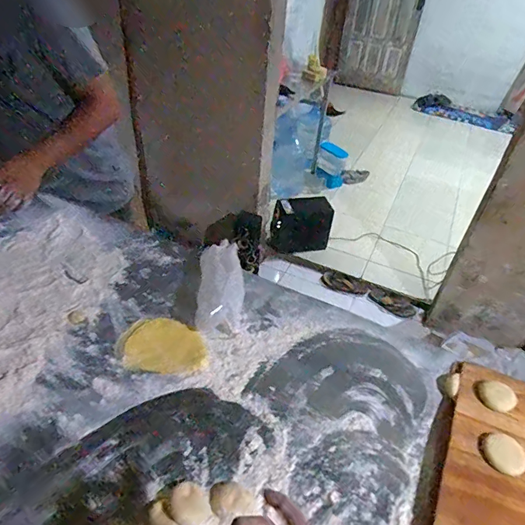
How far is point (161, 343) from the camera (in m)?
0.69
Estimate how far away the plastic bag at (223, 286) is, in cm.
77.6
